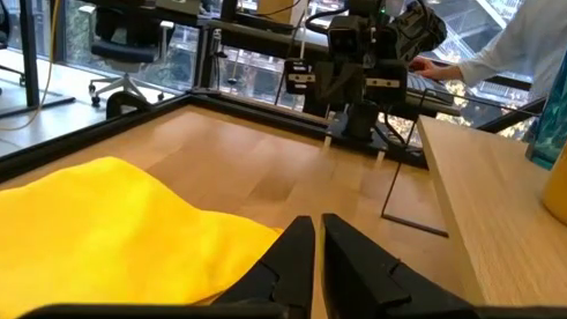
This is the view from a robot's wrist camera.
Can you tell how far the surface at 316,301 is from the camera?
13.4 in
I'd like the distance from the camera to the surface at 183,17.
76.2 in
Does the camera see the surface at 334,314 at a greater distance than the surface at 417,262? Write 1 for yes and 0 for no.
0
In terms of distance from the camera, does the surface at 189,156 exceed the surface at 268,220? Write 1 for yes and 0 for no.
1
Say how far the surface at 189,156 is from the surface at 183,17.
62.6 in
